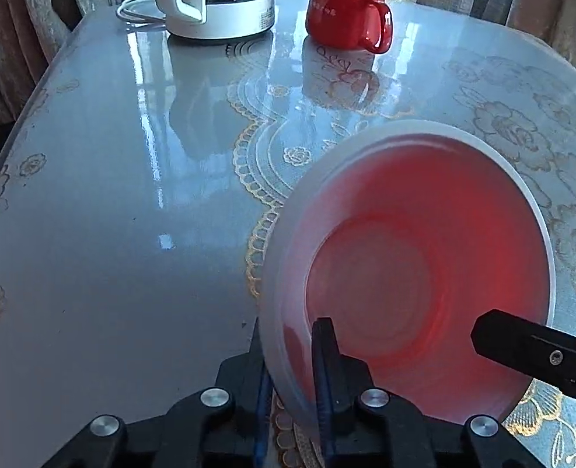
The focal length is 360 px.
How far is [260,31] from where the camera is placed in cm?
35.6

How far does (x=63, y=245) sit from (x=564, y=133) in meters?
0.52

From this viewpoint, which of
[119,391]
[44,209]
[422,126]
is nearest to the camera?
[422,126]

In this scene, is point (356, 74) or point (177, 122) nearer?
point (177, 122)

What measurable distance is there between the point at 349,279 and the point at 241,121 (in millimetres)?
173

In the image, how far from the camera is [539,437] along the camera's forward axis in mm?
142

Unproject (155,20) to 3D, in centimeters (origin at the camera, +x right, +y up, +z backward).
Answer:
(-17.5, 28.1, -38.7)

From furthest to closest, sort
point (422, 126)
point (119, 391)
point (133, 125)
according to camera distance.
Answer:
point (133, 125), point (119, 391), point (422, 126)

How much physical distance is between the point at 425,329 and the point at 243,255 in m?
0.10

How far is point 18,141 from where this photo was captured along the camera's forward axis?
0.809ft

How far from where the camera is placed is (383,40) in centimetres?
33.2

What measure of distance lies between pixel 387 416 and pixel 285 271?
50 millimetres

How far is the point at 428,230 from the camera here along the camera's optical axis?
0.15 meters

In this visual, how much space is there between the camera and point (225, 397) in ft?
0.24

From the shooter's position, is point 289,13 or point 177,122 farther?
point 289,13

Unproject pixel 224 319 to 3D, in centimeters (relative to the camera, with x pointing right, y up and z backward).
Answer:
(-3.2, -4.4, -17.7)

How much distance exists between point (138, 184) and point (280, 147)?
0.10 meters

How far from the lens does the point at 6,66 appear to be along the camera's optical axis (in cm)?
62.4

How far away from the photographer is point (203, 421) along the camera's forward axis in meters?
0.07

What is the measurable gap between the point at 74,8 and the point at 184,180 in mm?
661

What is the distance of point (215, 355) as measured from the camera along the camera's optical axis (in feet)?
0.54

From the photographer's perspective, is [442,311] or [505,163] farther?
[442,311]

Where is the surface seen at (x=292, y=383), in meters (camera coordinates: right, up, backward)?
(0.001, -0.041, -0.092)
